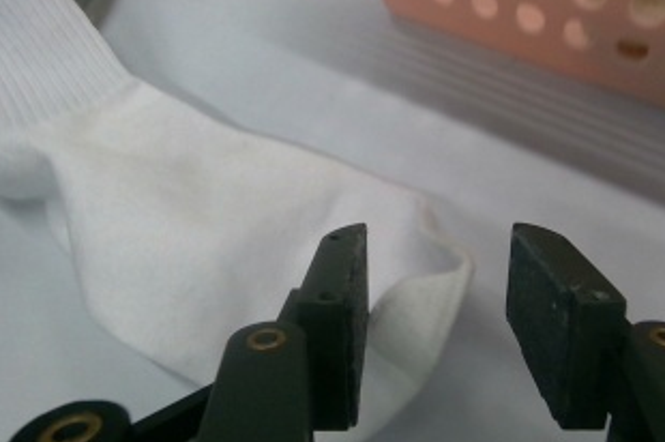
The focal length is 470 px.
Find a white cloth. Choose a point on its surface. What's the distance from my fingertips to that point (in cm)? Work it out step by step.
Where the fingertips would meet: at (438, 273), depth ≈ 11.2 cm
White cloth: at (194, 207), depth ≈ 13.6 cm
Forward = object depth - fingertip depth = 13.6 - 11.2 = 2.4 cm
Right of the fingertips ≈ -7.0 cm
Down from the fingertips ≈ -1.8 cm
Total distance = sqrt(forward^2 + right^2 + down^2) = sqrt(2.4^2 + (-7.0)^2 + (-1.8)^2) = 7.6 cm
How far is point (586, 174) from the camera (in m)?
0.14
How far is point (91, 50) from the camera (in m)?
0.17
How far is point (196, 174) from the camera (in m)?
0.15
